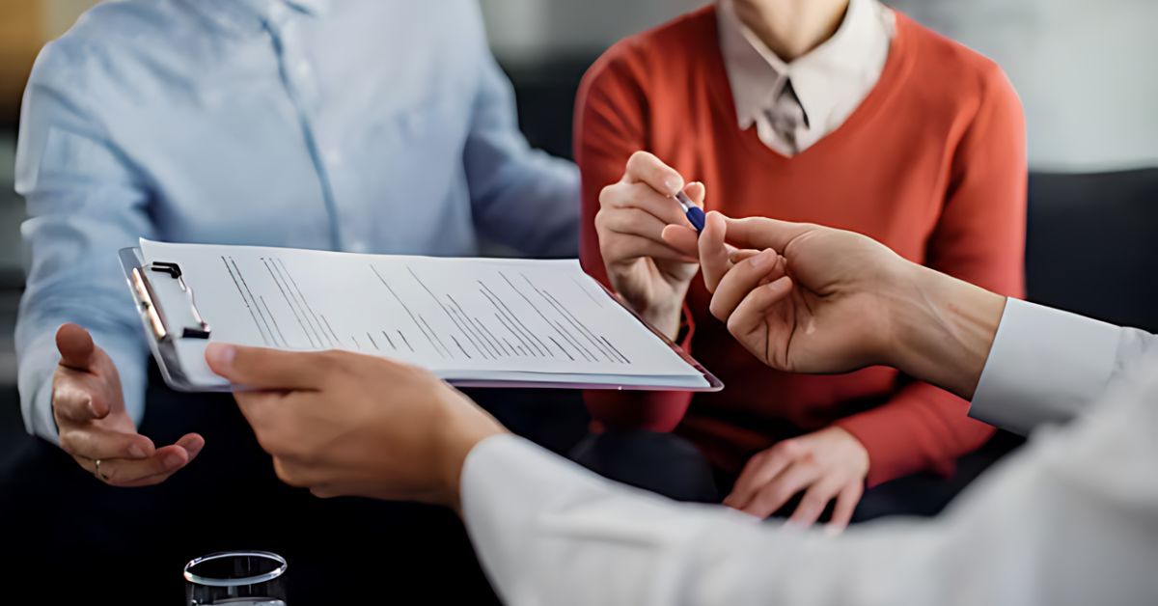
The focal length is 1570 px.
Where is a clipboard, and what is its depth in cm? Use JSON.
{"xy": [192, 335], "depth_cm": 85.1}
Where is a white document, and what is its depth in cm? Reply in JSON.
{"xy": [423, 317], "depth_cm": 95.0}
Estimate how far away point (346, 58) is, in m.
1.200
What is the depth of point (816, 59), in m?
1.170
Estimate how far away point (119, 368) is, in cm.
110.1
